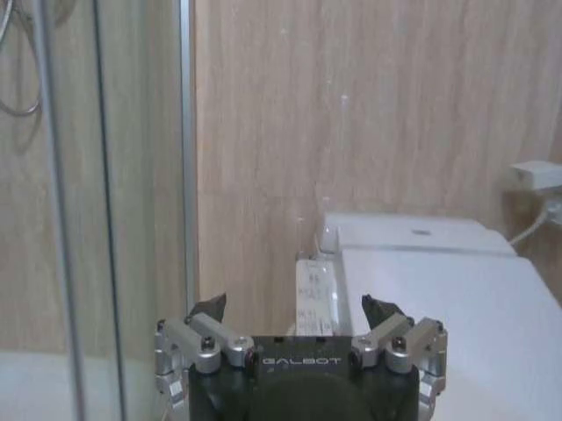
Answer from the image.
I want to know how far pixel x=155, y=20 is from the camera. [mm]
=> 681 millimetres
which one is more distant the toilet lid at pixel x=438, y=299 or pixel x=67, y=238
=> the toilet lid at pixel x=438, y=299
Depth reading at pixel x=493, y=134, in mm?
=> 840 millimetres
Depth estimate for pixel x=335, y=150, please. [mm]
=> 854 millimetres
Tell me how far it is between pixel x=155, y=20 and the toilet lid at pixel x=438, y=299. [mm]
=> 780 millimetres
How far does the camera sit from pixel x=368, y=73, in mm?
=> 823 millimetres
From the camera, how far is pixel x=432, y=86, in mm?
=> 824 millimetres
How far from pixel x=255, y=203 is pixel x=432, y=86, in mm?
=> 580 millimetres
